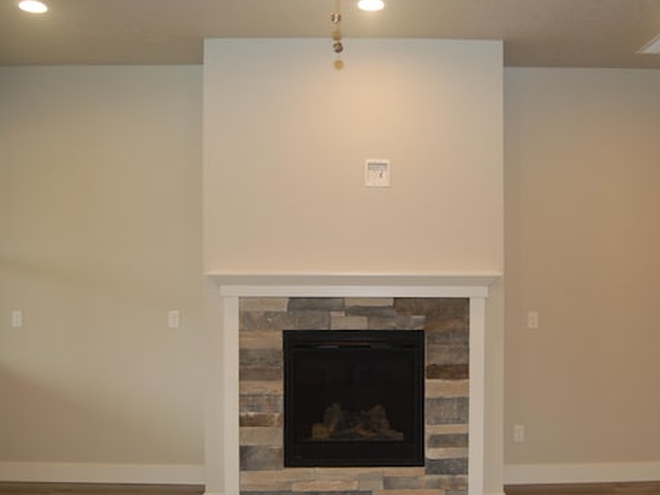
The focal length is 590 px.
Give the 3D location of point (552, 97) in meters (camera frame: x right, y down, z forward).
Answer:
(1.53, -1.03, 3.92)

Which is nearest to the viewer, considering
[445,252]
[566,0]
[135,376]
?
[566,0]

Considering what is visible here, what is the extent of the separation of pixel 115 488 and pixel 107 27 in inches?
113

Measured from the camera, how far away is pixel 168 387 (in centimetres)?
407

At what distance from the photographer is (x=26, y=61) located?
159 inches

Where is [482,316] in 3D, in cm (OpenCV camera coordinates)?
(90, 41, 339)

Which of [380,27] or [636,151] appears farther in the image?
[636,151]

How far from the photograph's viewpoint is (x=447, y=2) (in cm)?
287

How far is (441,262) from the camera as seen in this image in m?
3.42

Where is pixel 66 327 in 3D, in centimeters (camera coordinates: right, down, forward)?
(-178, 54, 411)

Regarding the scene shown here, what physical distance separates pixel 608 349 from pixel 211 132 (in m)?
2.96

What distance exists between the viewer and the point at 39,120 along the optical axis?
13.6ft

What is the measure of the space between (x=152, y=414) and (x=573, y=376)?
113 inches

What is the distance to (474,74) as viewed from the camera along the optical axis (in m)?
3.42

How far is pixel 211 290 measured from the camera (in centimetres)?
349

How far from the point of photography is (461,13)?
3007 mm

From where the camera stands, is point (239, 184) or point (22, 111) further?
point (22, 111)

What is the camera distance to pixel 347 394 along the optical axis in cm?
349

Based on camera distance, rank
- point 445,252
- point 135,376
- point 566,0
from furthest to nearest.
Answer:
point 135,376, point 445,252, point 566,0

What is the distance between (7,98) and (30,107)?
16 centimetres

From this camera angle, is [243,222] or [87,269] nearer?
[243,222]

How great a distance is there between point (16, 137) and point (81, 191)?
22.8 inches

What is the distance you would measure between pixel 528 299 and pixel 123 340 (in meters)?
2.77
